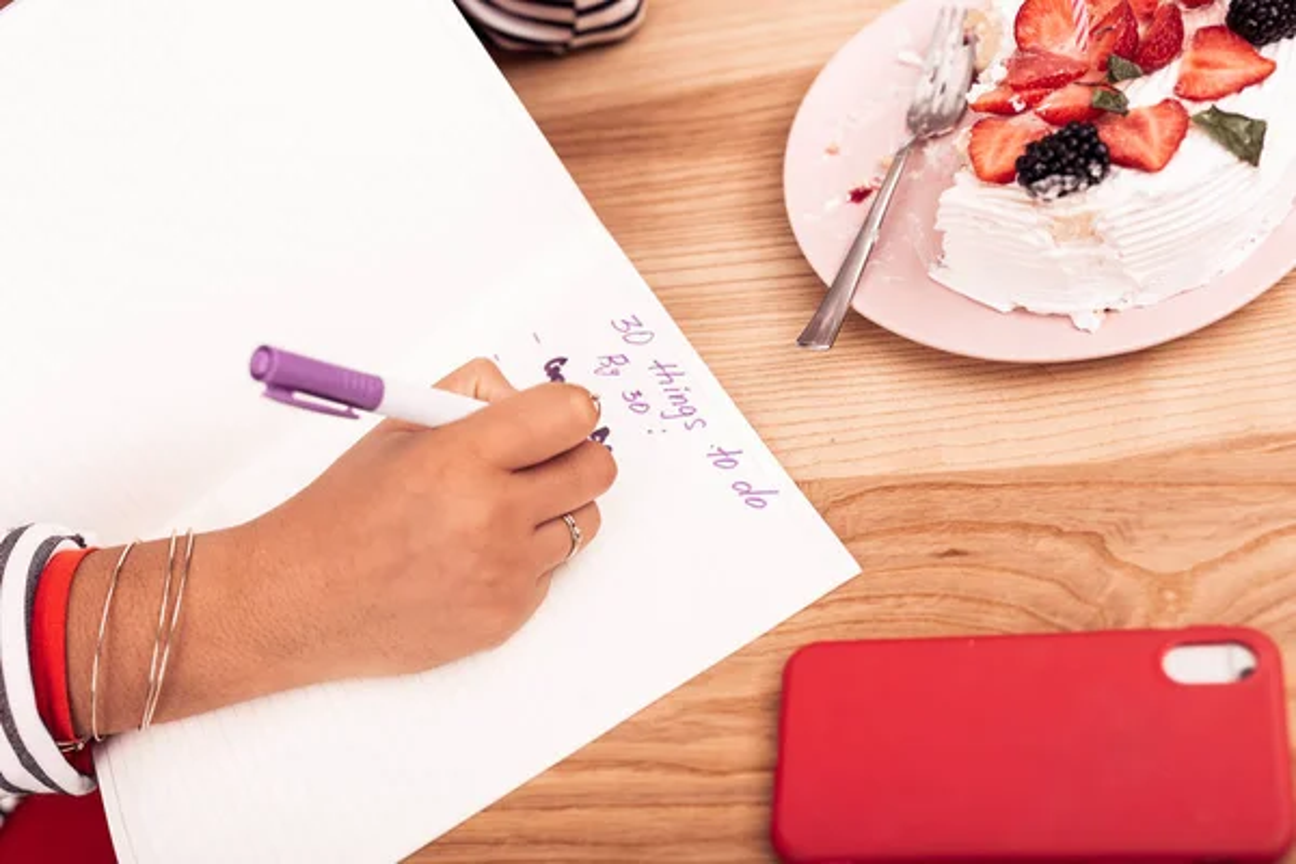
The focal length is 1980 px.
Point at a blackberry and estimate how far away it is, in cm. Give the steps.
Location: (1063, 163)
Edges: (1018, 180), (1104, 145)
Size in the image = √((1104 - 1018)² + (180 - 145)²) = 93 px
Actual size ≈ 3.1 cm
Depth = focal length · actual size / size in the image = 1980 · 3.1 / 93 = 66.0 cm
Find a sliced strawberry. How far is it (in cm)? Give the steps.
Location: (1221, 65)
Edges: (1180, 74), (1266, 57)
Size in the image = √((1266 - 1180)² + (74 - 57)²) = 88 px
Actual size ≈ 3.0 cm
Depth = focal length · actual size / size in the image = 1980 · 3.0 / 88 = 67.5 cm
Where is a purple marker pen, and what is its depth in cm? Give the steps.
Location: (353, 392)
Edges: (251, 370), (482, 407)
Size in the image = √((482 - 251)² + (407 - 370)²) = 234 px
Actual size ≈ 6.9 cm
Depth = focal length · actual size / size in the image = 1980 · 6.9 / 234 = 58.4 cm
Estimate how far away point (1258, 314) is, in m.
0.676
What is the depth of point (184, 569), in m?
0.687
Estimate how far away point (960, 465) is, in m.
0.671
